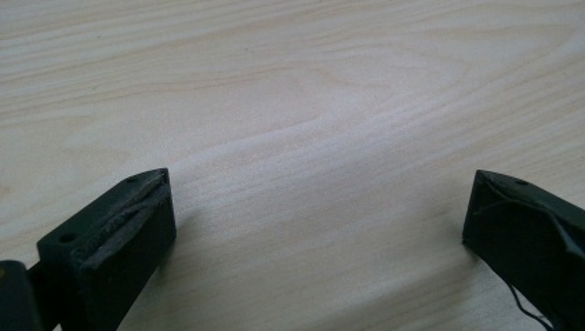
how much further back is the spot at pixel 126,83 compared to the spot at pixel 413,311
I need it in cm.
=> About 3.9 cm further away.
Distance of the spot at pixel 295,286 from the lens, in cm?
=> I'd estimate 9.1 cm.
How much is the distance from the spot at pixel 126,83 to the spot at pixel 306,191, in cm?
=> My estimate is 9.1 cm.
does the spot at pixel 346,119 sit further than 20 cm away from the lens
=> No.
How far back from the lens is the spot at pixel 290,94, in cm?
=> Its depth is about 12.4 cm.
